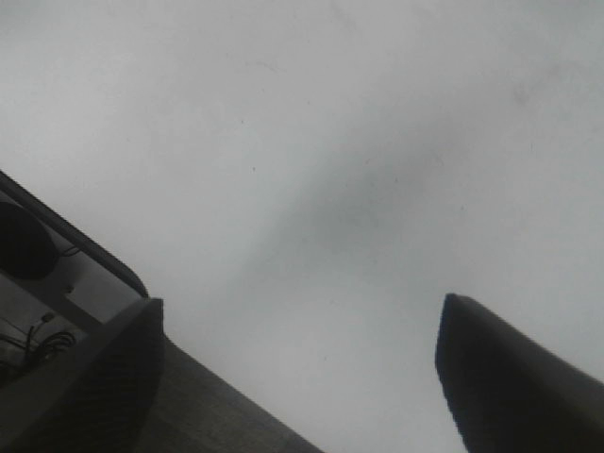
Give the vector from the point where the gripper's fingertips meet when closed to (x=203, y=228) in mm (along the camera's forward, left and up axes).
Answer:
(204, 68, 17)

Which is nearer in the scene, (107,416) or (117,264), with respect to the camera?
(107,416)

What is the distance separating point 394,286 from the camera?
35.1cm

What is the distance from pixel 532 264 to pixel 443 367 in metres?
0.286

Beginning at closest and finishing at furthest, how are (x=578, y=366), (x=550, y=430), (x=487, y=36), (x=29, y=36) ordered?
(x=550, y=430), (x=29, y=36), (x=487, y=36), (x=578, y=366)

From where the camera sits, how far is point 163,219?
1.048 feet

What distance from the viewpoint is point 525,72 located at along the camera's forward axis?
1.132 feet

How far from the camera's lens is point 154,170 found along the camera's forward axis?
0.314 m

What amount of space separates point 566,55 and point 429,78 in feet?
0.349

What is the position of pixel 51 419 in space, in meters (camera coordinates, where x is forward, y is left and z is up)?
(0.068, 0.036, -0.030)

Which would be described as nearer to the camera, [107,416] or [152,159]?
[107,416]

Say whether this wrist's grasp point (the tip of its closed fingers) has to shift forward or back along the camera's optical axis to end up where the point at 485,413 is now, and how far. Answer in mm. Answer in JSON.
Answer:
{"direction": "back", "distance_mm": 23}

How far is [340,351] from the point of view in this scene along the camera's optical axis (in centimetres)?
35.1

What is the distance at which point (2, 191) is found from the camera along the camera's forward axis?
1.006ft

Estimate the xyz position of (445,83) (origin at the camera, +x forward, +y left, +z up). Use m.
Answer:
(0.337, -0.102, 0.089)

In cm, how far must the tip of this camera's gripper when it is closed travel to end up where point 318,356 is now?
24.2

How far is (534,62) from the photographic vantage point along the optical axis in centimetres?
34.5

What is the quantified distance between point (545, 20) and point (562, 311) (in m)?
0.222

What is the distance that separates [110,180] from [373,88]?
0.188 meters

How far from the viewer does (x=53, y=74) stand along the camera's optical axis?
0.974 ft

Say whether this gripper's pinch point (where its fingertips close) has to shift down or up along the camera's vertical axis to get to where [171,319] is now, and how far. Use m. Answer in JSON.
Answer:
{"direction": "down", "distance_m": 0.046}

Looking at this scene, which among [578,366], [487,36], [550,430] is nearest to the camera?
[550,430]

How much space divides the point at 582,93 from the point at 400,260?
0.605ft

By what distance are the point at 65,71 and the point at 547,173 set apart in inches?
13.54

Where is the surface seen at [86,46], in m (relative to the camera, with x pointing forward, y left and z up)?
(0.298, 0.135, 0.101)

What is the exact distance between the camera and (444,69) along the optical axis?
1.099ft

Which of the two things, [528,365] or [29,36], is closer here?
[528,365]
